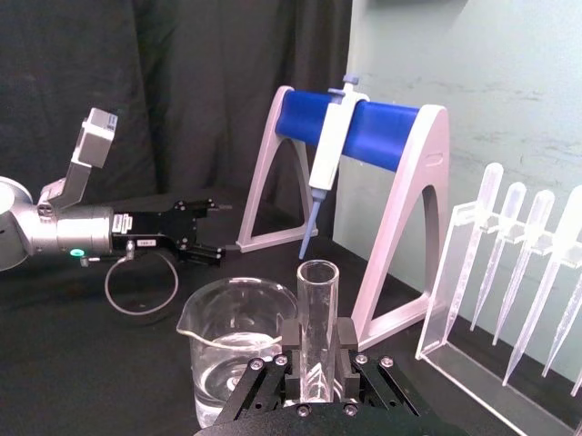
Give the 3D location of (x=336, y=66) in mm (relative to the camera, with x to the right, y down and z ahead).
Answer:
(114, -379, 888)

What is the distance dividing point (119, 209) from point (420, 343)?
0.66 metres

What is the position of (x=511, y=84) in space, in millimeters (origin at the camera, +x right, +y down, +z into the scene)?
(405, -247, 650)

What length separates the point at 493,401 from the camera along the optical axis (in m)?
0.36

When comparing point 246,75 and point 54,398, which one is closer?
point 54,398

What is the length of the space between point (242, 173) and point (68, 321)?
0.60 meters

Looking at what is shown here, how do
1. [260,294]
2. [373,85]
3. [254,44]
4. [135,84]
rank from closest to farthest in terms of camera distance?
1. [260,294]
2. [135,84]
3. [254,44]
4. [373,85]

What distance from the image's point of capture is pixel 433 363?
1.330 ft

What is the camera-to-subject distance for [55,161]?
0.73 m

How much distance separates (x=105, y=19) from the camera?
0.67 meters

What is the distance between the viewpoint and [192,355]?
11.02 inches

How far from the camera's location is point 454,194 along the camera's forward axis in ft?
2.55

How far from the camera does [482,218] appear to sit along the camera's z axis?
0.33 m

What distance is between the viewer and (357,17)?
902 mm

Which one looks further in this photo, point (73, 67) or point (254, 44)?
point (254, 44)

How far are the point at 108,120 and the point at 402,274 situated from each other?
32.12 inches

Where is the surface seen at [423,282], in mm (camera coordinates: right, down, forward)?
(336, 160, 902)

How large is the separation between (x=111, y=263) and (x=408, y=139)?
0.48 meters

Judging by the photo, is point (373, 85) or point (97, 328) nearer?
point (97, 328)

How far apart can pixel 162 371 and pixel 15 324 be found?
0.21m

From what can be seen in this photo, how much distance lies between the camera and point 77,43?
66.8 cm

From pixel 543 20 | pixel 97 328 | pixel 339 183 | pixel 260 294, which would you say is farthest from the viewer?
pixel 339 183

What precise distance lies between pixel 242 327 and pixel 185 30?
0.68 m
